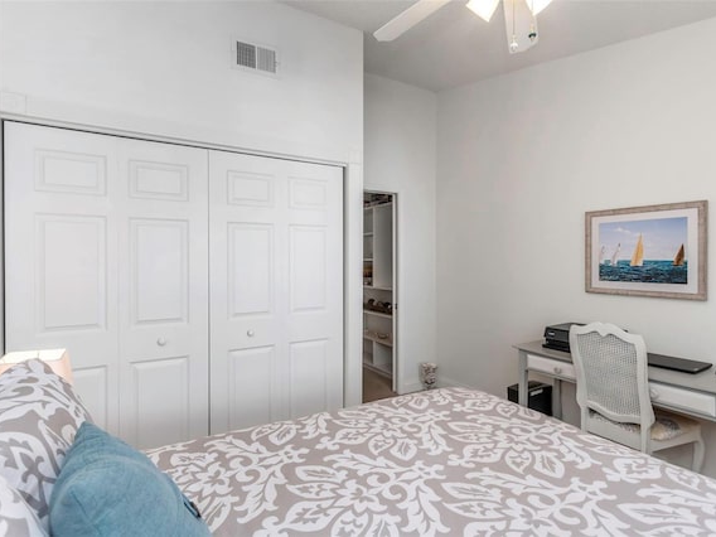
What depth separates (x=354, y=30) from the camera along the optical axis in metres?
2.96

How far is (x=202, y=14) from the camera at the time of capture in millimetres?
2418

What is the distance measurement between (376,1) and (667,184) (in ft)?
7.38

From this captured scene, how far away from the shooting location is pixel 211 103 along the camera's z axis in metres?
2.46

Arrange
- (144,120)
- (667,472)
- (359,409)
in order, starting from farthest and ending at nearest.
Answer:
(144,120) > (359,409) > (667,472)

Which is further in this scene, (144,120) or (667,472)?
(144,120)

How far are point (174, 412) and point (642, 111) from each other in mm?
3604

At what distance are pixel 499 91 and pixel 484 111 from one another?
0.21 m

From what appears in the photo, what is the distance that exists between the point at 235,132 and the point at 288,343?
137 centimetres

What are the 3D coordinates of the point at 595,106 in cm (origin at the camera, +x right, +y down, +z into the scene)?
(179, -122, 307)

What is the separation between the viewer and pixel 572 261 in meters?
3.22

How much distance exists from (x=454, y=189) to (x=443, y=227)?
0.40 meters

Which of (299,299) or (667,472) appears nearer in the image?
(667,472)

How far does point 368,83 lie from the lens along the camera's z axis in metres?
3.86

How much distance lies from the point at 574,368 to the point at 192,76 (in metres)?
2.95

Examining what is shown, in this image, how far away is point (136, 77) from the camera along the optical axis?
2265 mm

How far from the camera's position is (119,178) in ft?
7.38

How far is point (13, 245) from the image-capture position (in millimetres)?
2019

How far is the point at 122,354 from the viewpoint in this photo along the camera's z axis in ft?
7.44

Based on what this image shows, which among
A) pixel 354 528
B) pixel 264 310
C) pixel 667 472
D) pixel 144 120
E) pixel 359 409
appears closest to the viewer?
pixel 354 528

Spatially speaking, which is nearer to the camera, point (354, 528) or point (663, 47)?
point (354, 528)

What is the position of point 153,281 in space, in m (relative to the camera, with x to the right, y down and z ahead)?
(-1.15, 0.07, 2.35)

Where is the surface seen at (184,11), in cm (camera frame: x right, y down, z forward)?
(-98, -145, 237)
